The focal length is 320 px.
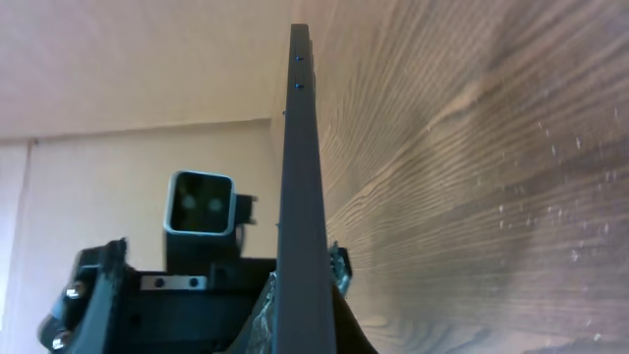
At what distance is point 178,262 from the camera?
20.9 cm

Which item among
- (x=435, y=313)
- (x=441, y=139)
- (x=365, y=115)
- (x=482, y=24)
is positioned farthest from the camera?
(x=365, y=115)

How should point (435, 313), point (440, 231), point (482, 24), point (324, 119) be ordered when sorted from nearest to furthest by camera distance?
point (482, 24) → point (440, 231) → point (435, 313) → point (324, 119)

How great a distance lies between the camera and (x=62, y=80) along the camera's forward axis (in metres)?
0.66

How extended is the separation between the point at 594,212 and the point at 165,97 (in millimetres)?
810

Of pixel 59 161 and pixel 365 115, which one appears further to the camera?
pixel 59 161

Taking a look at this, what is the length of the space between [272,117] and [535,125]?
805 mm

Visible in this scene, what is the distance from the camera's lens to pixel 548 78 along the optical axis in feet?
0.55

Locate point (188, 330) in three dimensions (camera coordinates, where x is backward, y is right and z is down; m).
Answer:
(-0.182, -0.071, 0.089)

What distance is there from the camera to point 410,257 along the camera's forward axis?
33.1 cm

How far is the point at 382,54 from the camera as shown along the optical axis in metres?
0.32

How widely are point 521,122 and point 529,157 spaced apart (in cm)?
2.1

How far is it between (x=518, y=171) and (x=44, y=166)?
1070mm

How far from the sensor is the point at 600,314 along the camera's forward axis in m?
0.16

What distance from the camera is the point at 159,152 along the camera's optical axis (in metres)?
0.93

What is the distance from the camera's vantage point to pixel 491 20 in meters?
0.20

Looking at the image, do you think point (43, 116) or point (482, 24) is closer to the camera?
point (482, 24)

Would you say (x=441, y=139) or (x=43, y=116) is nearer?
(x=441, y=139)

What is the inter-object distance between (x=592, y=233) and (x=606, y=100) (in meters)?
0.07

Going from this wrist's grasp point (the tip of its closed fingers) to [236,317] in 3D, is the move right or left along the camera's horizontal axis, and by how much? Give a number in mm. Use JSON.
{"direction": "left", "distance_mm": 46}

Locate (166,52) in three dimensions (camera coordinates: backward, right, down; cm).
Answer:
(-63.2, -28.9, -24.5)

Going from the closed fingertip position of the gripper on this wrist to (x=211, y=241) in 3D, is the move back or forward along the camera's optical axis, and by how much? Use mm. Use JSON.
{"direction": "forward", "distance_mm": 121}

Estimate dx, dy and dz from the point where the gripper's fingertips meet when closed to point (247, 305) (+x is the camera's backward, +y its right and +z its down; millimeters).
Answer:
(-105, -40, 46)

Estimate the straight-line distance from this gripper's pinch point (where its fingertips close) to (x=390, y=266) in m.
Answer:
0.30

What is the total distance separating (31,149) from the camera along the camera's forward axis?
85.5 centimetres

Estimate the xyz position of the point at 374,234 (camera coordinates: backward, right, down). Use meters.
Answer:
(-0.402, 0.079, 0.074)

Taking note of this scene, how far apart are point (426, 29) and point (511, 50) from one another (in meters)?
0.08
